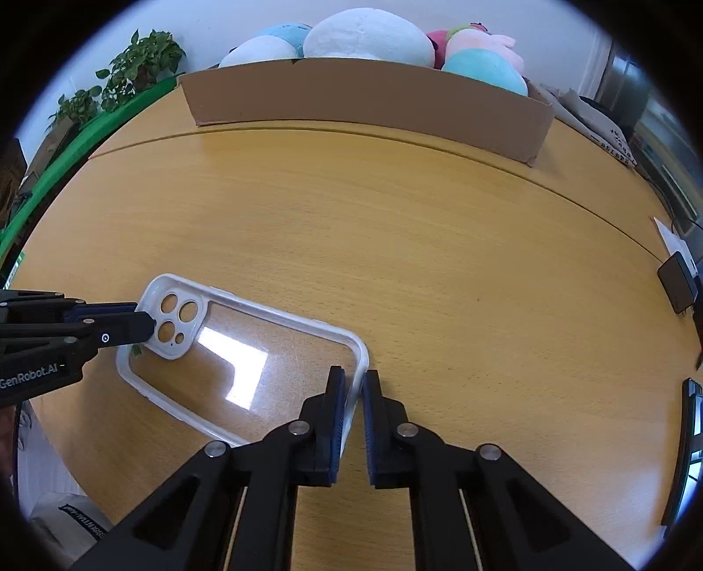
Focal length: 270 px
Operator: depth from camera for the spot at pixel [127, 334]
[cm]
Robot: 10.8 cm
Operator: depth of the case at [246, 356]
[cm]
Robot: 13.0 cm
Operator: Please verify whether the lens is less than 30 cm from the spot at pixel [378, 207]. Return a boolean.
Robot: true
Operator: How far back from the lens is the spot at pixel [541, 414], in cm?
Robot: 11.3 cm
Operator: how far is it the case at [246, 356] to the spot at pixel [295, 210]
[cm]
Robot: 10.6 cm
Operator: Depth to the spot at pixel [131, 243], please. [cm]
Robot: 17.2 cm
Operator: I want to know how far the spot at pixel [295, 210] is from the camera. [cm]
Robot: 17.9 cm
